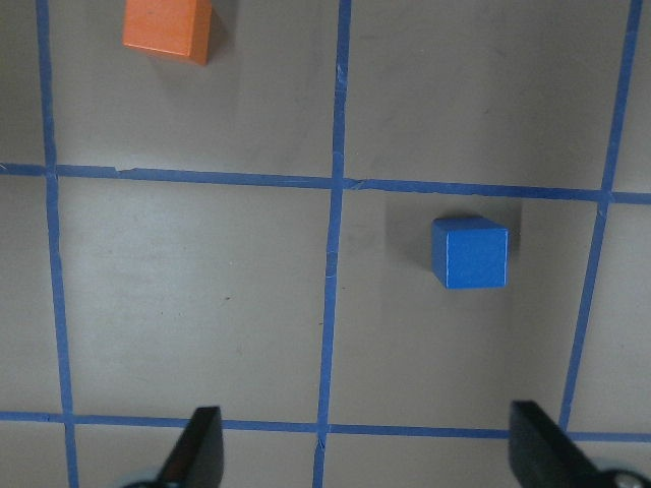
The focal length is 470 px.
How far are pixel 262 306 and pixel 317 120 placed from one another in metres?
0.173

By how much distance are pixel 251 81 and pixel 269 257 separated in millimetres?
151

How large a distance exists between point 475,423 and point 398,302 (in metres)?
0.149

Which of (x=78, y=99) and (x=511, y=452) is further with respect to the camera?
(x=78, y=99)

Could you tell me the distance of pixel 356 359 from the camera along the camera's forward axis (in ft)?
1.456

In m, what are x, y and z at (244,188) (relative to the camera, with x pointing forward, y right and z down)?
(0.408, -0.076, -0.045)

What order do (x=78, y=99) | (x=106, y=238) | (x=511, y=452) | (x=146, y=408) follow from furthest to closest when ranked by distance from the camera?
(x=146, y=408) > (x=106, y=238) > (x=78, y=99) > (x=511, y=452)

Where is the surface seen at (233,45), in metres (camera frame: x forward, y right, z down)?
(0.383, -0.080, -0.160)

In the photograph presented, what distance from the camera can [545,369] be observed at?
1.477ft

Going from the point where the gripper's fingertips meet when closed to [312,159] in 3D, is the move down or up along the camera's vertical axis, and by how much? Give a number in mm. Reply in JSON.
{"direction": "up", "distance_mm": 130}

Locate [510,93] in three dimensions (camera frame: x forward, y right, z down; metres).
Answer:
(0.396, 0.150, -0.125)

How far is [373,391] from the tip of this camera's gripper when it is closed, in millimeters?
306

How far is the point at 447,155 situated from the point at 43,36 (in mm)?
347

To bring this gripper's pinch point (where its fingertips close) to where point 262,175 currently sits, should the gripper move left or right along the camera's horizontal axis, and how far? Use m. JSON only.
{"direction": "left", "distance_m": 0.070}

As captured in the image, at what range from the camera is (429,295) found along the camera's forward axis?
432 millimetres

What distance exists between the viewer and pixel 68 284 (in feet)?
1.389

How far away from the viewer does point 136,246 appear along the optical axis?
417 millimetres

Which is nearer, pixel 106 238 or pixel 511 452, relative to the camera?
pixel 511 452

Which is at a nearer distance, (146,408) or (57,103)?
(57,103)

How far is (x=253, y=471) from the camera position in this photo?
46.8 centimetres

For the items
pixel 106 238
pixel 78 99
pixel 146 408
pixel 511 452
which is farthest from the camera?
pixel 146 408

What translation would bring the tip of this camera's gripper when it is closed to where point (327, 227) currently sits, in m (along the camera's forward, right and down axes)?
(0.257, -0.015, -0.072)

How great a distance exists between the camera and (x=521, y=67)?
0.391 m

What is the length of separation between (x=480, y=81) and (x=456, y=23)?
0.051 meters

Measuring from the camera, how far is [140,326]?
1.422ft

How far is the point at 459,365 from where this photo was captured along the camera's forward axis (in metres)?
0.447

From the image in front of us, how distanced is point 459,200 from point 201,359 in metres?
0.278
